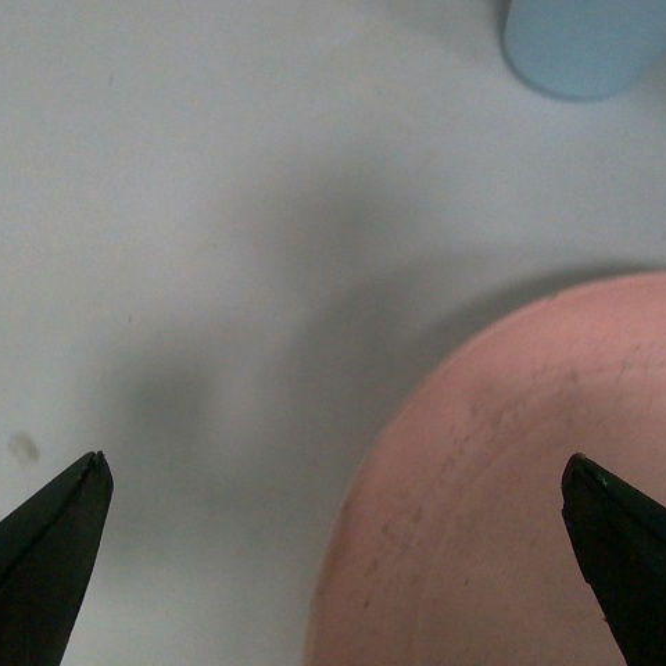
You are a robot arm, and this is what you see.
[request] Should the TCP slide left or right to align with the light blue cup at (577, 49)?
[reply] Right!
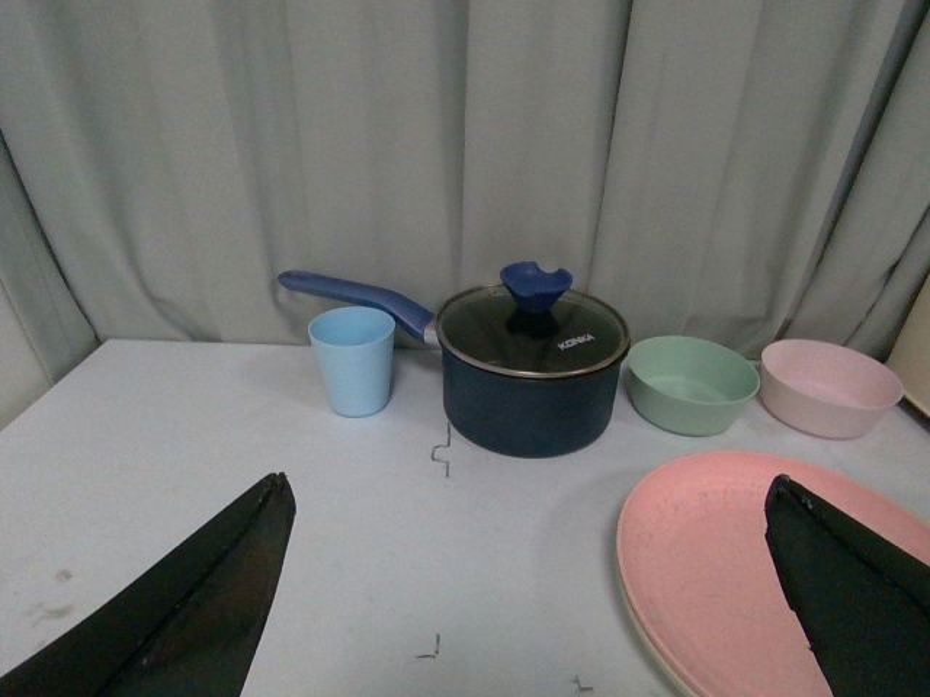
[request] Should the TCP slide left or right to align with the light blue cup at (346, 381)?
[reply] Left!
